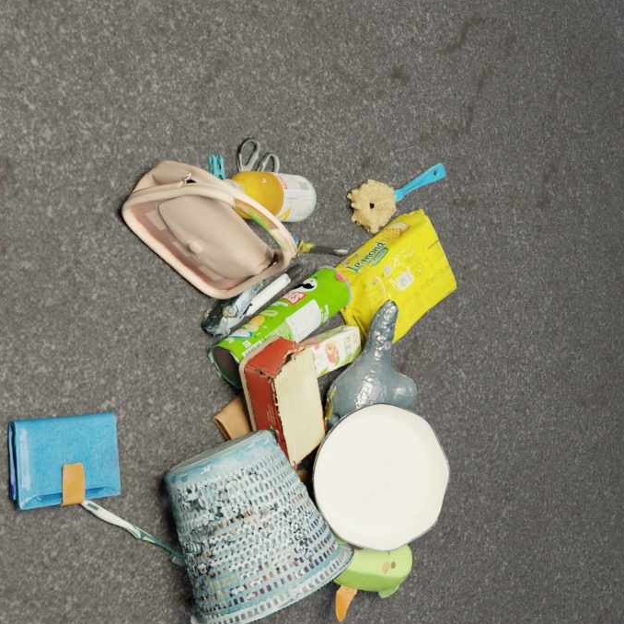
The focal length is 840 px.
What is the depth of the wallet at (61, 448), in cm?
101.1
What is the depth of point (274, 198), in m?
1.135
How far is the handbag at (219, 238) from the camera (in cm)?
104.7
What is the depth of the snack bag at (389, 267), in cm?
136.8
